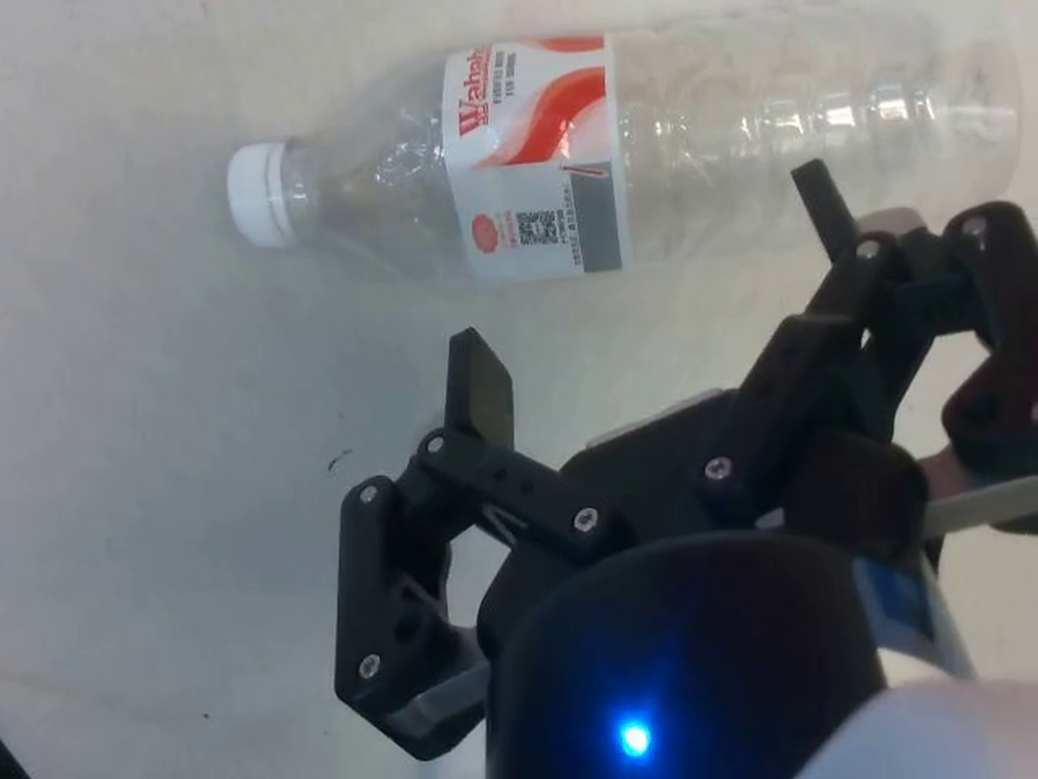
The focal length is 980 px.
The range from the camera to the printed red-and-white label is 27cm.
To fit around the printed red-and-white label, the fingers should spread 5cm.
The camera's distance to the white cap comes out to 30cm.
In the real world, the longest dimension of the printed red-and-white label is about 7cm.
